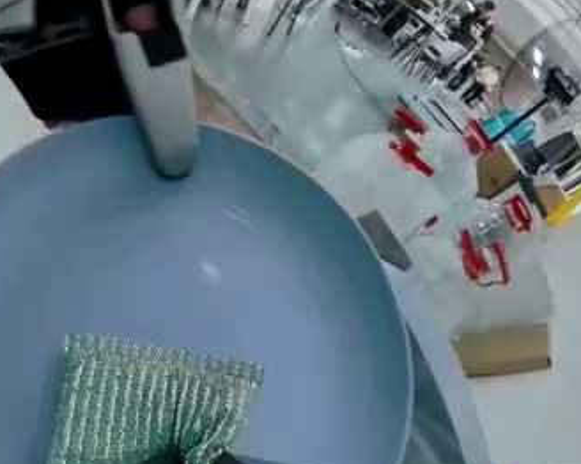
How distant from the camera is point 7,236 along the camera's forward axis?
8.4 centimetres

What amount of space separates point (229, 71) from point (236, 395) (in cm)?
170.1

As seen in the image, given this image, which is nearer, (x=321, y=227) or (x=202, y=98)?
(x=321, y=227)

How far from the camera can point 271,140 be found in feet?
4.19

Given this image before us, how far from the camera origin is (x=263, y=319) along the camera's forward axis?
14.1 cm

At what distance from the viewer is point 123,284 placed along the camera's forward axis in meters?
0.12

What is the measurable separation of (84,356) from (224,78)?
160.3cm

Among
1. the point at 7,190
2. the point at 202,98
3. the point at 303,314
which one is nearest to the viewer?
the point at 7,190

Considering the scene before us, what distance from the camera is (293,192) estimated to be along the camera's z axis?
0.17 meters

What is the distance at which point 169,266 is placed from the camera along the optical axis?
0.13 m

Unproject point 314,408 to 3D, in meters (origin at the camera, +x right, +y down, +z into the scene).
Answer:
(0.018, 0.089, 0.123)

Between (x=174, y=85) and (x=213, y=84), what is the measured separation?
1.45 meters

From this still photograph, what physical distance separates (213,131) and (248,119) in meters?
1.24

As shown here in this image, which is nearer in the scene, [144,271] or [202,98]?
[144,271]

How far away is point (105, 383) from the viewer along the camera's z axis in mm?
83

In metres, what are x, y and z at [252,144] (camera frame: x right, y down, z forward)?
(-0.020, -0.052, 0.162)

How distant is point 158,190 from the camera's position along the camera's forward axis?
14.0 centimetres
